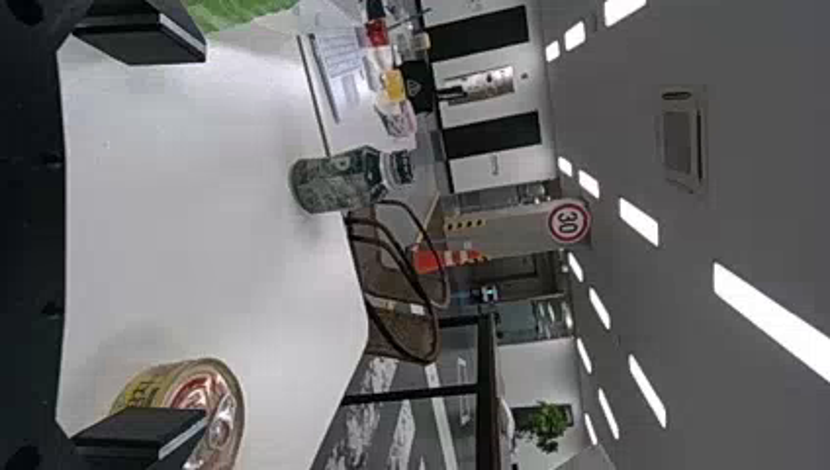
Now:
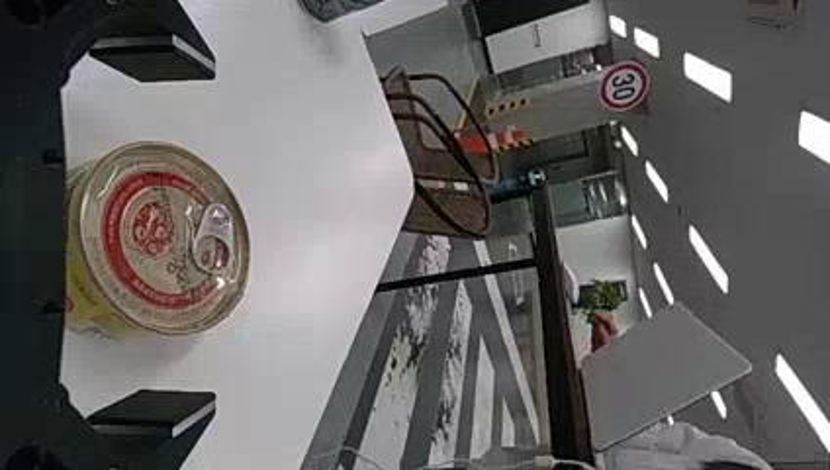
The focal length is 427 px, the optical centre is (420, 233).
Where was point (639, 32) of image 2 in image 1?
[582, 174]
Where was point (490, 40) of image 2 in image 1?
[453, 163]
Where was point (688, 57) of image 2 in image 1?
[622, 202]
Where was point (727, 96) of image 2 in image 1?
[655, 241]
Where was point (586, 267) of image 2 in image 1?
[533, 387]
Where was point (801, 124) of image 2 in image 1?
[714, 273]
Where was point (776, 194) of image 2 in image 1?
[701, 334]
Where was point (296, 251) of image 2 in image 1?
[268, 412]
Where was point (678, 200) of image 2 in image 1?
[618, 330]
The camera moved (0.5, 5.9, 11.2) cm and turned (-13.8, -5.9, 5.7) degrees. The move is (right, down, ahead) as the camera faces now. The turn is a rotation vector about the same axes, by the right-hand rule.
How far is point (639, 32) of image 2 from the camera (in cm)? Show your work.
Same point in image 1: (582, 174)
Lens distortion: small
Without the rotation = (582, 174) rotated by (13.8, 5.9, -5.7) degrees = (636, 37)
Parallax in y = 37 − 32 = 5 px, too small to triangulate
Depth by eye ≈ 616.1 cm
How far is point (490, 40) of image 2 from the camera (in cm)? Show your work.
Same point in image 1: (453, 163)
Lens distortion: small
Without the rotation = (453, 163) rotated by (13.8, 5.9, -5.7) degrees = (489, 44)
Parallax in y = 44 − 40 = 4 px, too small to triangulate
Depth by eye ≈ 792.4 cm
